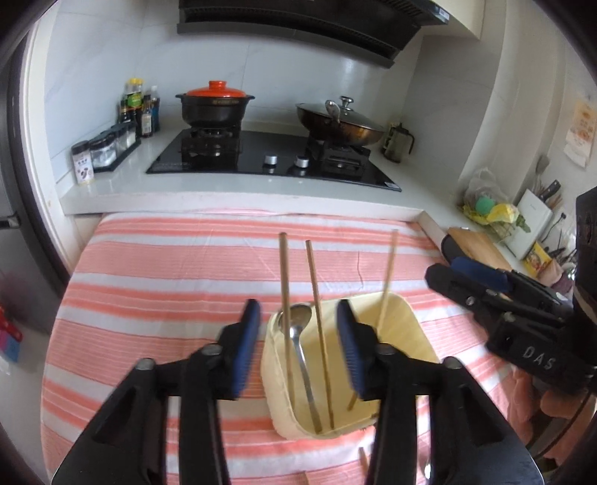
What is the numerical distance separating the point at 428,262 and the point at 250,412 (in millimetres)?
518

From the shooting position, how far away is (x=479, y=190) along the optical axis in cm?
63.6

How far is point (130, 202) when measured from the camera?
0.417 meters

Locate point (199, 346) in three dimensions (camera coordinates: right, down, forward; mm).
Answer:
(-131, 134, 272)

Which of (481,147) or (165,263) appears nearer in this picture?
(165,263)

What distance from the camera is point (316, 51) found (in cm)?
70.8

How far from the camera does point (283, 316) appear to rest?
0.198m

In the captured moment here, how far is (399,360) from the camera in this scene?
0.074 m

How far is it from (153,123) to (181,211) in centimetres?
58.7

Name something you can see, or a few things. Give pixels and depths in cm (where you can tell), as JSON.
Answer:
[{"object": "cream utensil holder", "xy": [401, 332], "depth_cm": 23.7}, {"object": "orange lid", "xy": [216, 93], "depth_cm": 52.0}, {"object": "pink-and-white striped cloth", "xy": [168, 269], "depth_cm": 35.2}, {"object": "metal spoon", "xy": [301, 317], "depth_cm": 20.5}, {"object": "lidded wok", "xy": [341, 121]}, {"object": "stove", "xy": [269, 157], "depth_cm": 58.3}]

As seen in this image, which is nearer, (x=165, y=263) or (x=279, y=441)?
(x=279, y=441)

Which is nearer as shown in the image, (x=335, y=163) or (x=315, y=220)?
(x=315, y=220)

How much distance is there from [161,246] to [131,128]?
1.768 feet

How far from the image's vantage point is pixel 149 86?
637 millimetres

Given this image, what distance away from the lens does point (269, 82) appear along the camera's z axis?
778mm

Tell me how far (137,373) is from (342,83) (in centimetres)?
112.3

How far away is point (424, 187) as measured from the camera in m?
0.800

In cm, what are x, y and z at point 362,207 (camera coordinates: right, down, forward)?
(17.1, -10.3, 57.6)
